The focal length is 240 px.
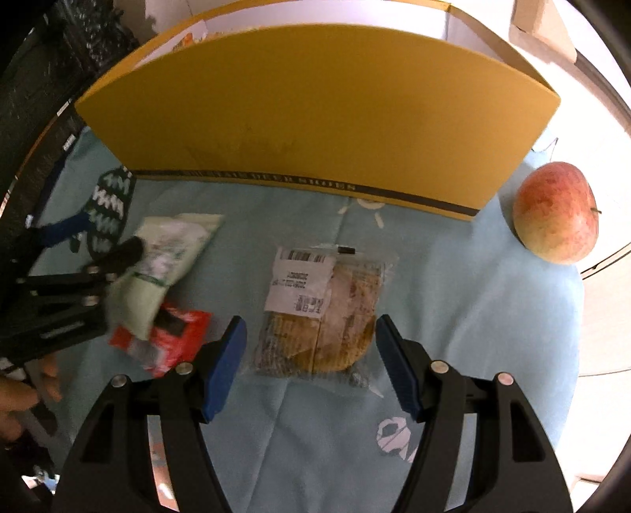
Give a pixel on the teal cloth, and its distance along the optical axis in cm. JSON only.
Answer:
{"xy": [473, 316], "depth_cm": 12.9}

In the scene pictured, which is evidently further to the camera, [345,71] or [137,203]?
[137,203]

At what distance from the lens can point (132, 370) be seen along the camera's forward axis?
13.5 centimetres

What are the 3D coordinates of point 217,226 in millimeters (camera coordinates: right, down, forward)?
(-70, -23, 169)

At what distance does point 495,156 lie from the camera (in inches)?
3.52

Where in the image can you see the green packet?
(170, 253)

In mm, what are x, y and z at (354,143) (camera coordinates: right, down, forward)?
(22, -60, 116)

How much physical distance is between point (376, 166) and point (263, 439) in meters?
0.177

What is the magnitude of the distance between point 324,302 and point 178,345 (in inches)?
3.59

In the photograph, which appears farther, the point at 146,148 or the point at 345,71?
the point at 146,148

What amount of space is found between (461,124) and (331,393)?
0.155 meters

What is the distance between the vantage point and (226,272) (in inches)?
6.18

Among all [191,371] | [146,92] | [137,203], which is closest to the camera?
[191,371]

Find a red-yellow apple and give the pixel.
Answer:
(556, 213)

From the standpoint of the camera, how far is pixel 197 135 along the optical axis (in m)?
0.130

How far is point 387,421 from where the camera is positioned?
4.52 inches

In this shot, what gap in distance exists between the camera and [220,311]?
0.148 metres

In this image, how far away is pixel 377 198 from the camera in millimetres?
159

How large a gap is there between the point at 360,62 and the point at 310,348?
0.421 ft

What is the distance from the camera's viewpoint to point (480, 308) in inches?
5.14

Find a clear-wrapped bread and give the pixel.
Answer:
(323, 312)
